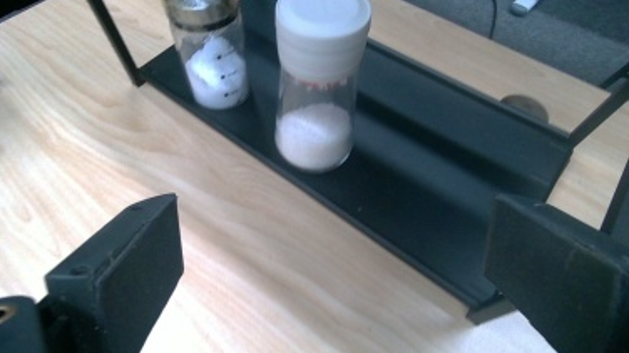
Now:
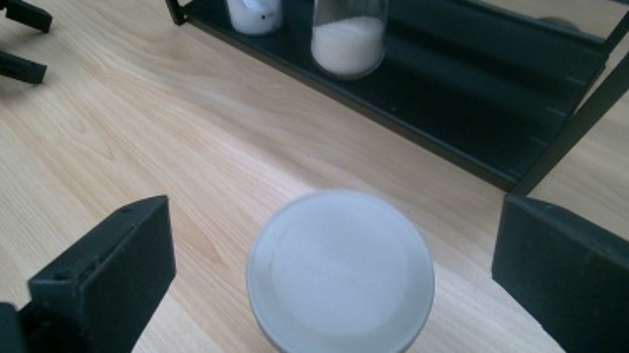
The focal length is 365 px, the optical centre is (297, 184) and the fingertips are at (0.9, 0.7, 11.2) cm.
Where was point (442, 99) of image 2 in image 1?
[408, 198]
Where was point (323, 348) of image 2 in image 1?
out of view
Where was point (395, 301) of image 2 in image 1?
out of view
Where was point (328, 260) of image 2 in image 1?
out of view
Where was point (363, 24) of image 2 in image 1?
[330, 119]
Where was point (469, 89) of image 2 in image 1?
[435, 186]
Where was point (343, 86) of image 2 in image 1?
[308, 180]
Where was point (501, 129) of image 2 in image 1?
[464, 238]
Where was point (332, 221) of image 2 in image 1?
out of view
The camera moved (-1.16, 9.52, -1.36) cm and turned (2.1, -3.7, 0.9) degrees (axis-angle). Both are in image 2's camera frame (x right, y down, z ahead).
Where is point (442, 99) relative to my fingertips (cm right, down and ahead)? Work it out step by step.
Same point in image 1: (408, 198)
Lens distortion: small
Without the rotation = (408, 198) rotated by (-2.1, 3.7, -0.9) degrees = (435, 210)
Disparity in y = 210 - 99 = 111 px
Pixels from centre = 210 - 184 = 26 px
Depth = (focal length × move down - pixels from centre × move ahead) / disparity = (365 × 9.52 - 26 × (-1.36)) / 111 = (3474.8 - (-35.36)) / 111 = 3510.16 / 111 = 31.6 cm
Right of the camera = (x - centre x) × depth / focal length = (442 - 297) × 31.6 / 365 = 12.6 cm
Down from the camera = (y - centre y) × depth / focal length = (99 - 184) × 31.6 / 365 = -7.4 cm
Offset = (right, down, depth) - fingertips = (12.6, -7.4, 31.6) - (0.9, 0.7, 11.2) = (11.7, -8.1, 20.4) cm
Between the fingers? no
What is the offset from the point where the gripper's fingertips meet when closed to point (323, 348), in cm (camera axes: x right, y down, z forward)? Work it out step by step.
Same point in image 1: out of view, so can't triangulate
Estimated depth ≈ 9.9 cm
Right of the camera = (x - centre x) × depth / focal length = (323 - 297) × 9.9 / 365 = 0.7 cm
Down from the camera = (y - centre y) × depth / focal length = (348 - 184) × 9.9 / 365 = 4.4 cm
Offset = (right, down, depth) - fingertips = (0.7, 4.4, 9.9) - (0.9, 0.7, 11.2) = (-0.2, 3.7, -1.3) cm
Between the fingers? no
